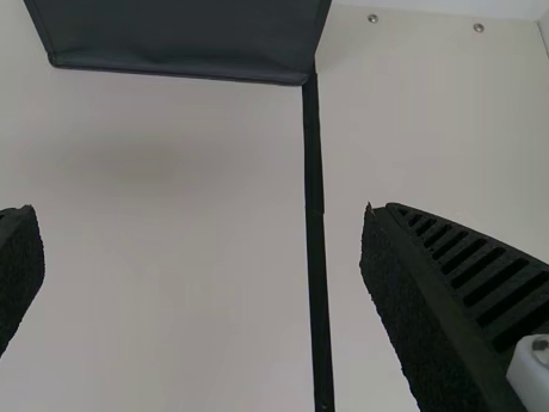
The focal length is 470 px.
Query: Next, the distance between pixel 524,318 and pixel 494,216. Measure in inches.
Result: Around 18.7 in
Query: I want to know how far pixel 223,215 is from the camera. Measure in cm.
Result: Around 46.5 cm
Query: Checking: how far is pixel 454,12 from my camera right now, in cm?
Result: Around 62.3 cm
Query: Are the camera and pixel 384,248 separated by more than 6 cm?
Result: Yes
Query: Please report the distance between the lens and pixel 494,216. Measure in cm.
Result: Around 51.1 cm
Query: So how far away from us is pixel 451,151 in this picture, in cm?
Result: Around 53.5 cm
